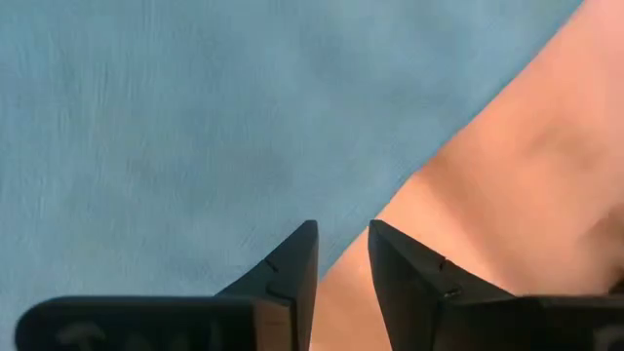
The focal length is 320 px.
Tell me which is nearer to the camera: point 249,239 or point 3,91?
point 3,91

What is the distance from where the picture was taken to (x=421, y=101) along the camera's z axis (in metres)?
0.13

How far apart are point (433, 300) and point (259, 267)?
3.6 cm

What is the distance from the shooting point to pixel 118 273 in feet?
0.37

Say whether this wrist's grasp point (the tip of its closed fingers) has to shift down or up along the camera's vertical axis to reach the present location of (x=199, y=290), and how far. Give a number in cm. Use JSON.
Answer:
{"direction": "down", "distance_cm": 2.6}

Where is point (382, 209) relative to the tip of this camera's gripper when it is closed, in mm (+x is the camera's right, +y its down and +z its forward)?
(20, -4, 31)

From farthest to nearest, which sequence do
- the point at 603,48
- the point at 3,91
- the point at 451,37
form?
the point at 603,48 > the point at 451,37 > the point at 3,91

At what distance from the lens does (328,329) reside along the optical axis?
0.15 m

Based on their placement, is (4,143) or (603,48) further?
(603,48)

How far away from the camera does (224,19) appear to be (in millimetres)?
99

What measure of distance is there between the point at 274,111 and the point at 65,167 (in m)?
0.07

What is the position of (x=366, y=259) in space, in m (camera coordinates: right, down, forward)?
(0.024, 0.038, 0.145)

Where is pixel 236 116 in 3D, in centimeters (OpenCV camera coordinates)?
(-2.7, -2.1, 10.9)

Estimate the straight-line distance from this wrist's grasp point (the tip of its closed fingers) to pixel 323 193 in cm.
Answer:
2.3

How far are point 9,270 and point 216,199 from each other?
0.229ft

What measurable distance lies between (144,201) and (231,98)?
0.05 metres

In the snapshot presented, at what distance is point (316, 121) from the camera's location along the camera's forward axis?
0.387 feet

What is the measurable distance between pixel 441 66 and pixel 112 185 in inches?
5.08

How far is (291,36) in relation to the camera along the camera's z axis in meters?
0.10

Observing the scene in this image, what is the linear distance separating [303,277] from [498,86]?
0.13 m

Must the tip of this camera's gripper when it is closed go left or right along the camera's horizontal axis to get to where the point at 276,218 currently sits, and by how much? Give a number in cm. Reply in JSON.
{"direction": "left", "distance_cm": 2.5}

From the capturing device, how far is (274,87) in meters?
0.11

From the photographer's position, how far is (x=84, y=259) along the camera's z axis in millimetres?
109

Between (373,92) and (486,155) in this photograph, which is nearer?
(373,92)

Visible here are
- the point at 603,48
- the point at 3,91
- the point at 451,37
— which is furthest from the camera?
the point at 603,48

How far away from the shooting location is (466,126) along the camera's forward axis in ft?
0.46

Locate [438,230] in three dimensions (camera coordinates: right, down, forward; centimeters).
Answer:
(6.1, 2.7, 15.5)
